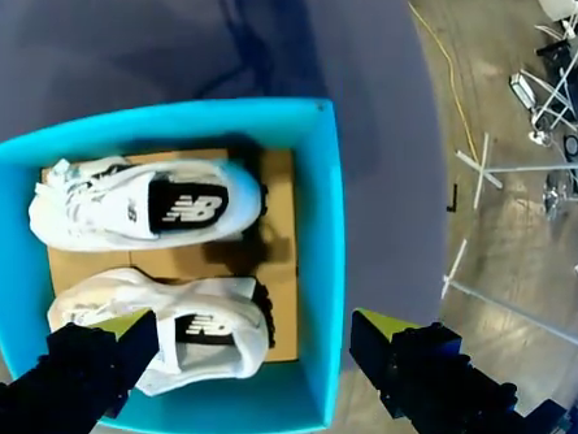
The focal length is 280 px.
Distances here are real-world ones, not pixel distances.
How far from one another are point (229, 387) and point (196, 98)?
0.365 meters

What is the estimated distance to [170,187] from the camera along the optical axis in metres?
0.270

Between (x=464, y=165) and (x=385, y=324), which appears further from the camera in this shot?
(x=464, y=165)

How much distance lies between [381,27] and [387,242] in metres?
0.328

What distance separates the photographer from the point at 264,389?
0.947 feet

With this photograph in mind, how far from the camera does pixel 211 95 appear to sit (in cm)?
30.8

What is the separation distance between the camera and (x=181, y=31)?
11.54 inches

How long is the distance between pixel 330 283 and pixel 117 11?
47.2 centimetres

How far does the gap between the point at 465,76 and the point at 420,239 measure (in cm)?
151.8

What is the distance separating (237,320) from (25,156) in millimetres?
294

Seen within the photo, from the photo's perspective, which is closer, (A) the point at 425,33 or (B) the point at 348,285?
(B) the point at 348,285

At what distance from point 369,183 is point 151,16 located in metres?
0.394

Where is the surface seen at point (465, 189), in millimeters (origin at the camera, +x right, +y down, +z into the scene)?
(975, -142, 1277)

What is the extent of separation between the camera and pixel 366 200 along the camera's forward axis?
35.1cm

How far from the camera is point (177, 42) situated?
294 millimetres

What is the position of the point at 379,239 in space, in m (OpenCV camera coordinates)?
(0.124, 0.031, 0.359)

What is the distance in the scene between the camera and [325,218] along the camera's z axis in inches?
8.58

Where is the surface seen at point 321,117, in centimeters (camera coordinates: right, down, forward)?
(2.6, -7.4, 19.7)

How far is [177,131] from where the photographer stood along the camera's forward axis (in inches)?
8.76

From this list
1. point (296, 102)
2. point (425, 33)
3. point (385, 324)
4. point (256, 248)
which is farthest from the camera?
point (425, 33)

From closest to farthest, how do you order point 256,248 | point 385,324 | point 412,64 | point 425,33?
point 385,324
point 256,248
point 412,64
point 425,33

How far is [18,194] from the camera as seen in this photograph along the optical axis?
219mm
